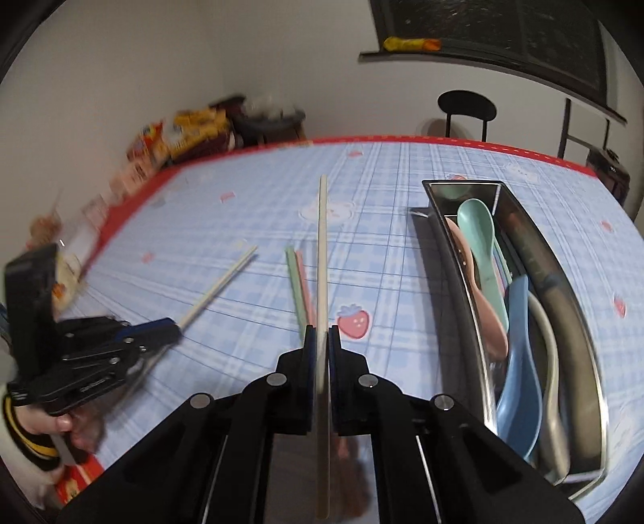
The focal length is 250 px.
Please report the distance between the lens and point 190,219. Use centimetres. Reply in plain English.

The range from the camera to point 190,219 is 35.8 centimetres.

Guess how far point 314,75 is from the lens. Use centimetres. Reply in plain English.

In this image, the depth of point 314,75 is roughly 91.1 centimetres.

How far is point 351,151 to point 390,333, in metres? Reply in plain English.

The distance separating point 351,151 and point 390,333 is roughly 0.344 metres.

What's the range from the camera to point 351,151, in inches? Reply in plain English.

From where the picture was taken, point 351,151 is about 15.8 inches away.

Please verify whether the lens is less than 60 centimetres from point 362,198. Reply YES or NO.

YES

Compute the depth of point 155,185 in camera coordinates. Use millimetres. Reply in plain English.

Point 155,185 is at a depth of 590 millimetres.

